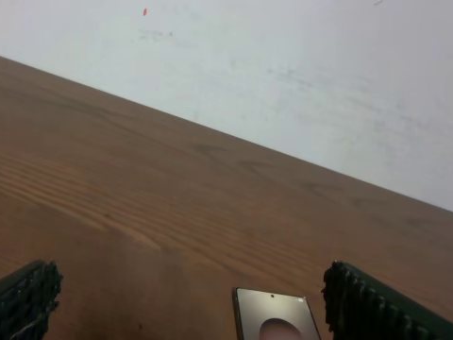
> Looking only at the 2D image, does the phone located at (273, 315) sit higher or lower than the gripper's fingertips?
In the 2D image, the phone located at (273, 315) appears lower than the gripper's fingertips.
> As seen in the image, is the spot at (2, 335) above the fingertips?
No.
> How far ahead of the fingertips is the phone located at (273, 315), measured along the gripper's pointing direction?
That'd be 12.1 centimeters.
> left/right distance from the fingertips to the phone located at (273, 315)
Should be 7.3 centimeters right.
